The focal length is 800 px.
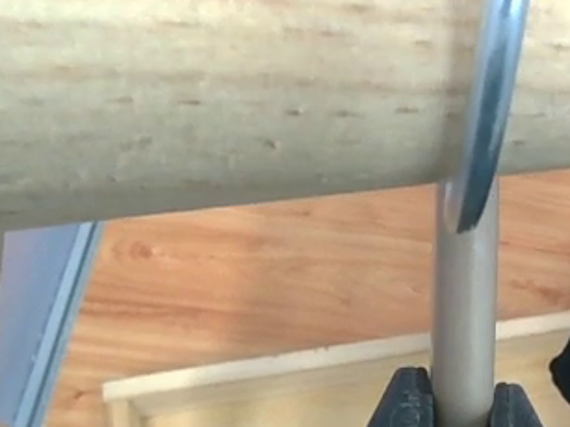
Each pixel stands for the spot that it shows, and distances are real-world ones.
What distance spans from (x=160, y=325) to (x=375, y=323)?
0.539 ft

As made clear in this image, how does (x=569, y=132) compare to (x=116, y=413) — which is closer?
(x=569, y=132)

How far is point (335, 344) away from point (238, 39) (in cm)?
59.6

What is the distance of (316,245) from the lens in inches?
26.61

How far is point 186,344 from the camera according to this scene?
63.7 cm

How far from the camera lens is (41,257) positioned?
25.65 inches

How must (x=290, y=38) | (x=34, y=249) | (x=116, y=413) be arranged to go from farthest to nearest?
(x=34, y=249)
(x=116, y=413)
(x=290, y=38)

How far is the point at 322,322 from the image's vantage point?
0.642 meters

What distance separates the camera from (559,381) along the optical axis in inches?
14.63

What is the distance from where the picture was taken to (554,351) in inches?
24.00

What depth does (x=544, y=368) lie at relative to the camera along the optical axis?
1.997 ft

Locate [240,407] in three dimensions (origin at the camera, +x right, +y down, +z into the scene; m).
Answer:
(-0.031, 0.143, 0.603)

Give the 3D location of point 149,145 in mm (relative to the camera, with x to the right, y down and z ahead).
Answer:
(-8, -4, 53)

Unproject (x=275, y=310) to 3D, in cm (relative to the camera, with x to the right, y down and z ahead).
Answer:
(-0.5, 7.7, 64.9)

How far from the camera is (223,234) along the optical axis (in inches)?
26.91

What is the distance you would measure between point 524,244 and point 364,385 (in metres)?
0.191

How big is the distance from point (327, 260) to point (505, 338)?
0.539 ft

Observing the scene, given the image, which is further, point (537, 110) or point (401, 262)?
point (401, 262)

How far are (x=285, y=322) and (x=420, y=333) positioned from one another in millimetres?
115

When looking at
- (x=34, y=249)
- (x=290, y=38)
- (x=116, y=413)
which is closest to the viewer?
(x=290, y=38)

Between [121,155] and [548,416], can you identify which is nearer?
[121,155]

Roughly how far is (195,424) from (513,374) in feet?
0.797

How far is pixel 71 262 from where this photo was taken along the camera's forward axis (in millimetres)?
678
